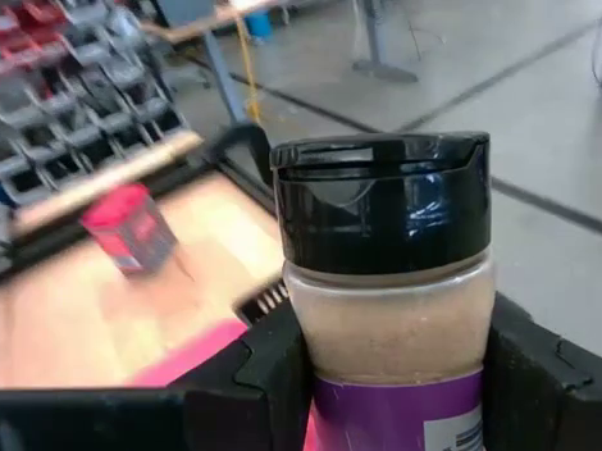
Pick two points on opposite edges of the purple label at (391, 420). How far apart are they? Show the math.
Physical size: about 3.3 cm
Edge pixels: (314, 425), (480, 415)
Size in pixels = sqrt((480 - 314)^2 + (425 - 415)^2) = 166 px
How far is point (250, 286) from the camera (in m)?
0.416
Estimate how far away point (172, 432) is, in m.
0.036
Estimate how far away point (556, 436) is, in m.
0.061
